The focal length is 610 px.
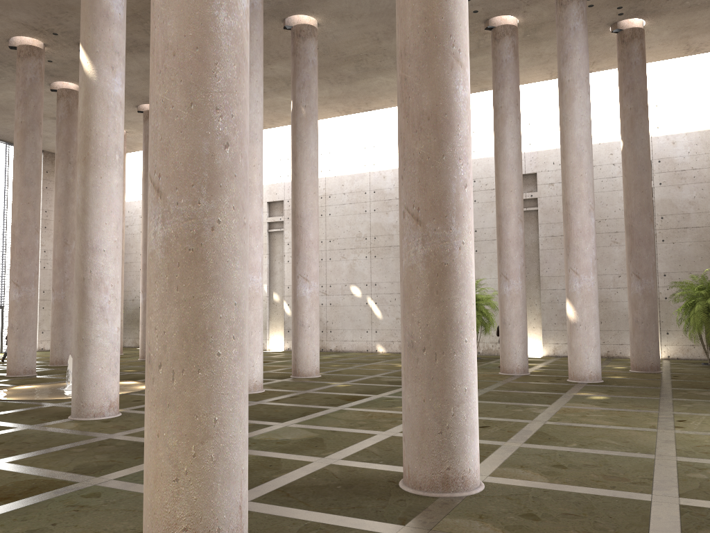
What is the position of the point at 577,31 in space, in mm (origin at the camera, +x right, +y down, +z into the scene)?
(5833, -6161, 16140)

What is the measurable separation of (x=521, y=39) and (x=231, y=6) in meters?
17.0

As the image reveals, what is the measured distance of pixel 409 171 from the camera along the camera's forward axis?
6465 mm

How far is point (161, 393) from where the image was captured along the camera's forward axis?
4.57 meters

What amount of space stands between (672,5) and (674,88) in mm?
5807

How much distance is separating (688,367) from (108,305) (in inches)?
674

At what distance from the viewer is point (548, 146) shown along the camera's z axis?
24.7 metres

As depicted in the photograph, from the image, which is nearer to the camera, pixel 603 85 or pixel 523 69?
pixel 523 69

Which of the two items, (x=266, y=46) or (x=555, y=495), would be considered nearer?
(x=555, y=495)

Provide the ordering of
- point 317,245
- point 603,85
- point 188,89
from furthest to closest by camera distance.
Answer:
1. point 603,85
2. point 317,245
3. point 188,89

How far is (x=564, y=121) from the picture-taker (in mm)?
16184

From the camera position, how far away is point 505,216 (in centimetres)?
1788

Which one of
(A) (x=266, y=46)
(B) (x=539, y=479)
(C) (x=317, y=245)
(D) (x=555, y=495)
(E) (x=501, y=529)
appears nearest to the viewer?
(E) (x=501, y=529)

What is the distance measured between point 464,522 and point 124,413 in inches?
313

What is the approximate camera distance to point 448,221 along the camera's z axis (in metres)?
6.29

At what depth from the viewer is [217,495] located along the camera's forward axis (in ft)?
14.9

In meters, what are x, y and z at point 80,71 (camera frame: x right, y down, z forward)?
(-5.07, -3.60, 11.34)

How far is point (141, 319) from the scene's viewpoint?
984 inches

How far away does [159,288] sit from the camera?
15.2 ft

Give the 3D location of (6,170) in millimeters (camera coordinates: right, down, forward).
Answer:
(-17418, -4801, 30739)

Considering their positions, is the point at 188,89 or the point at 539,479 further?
the point at 539,479

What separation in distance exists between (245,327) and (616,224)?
21478 mm

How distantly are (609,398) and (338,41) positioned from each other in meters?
13.5
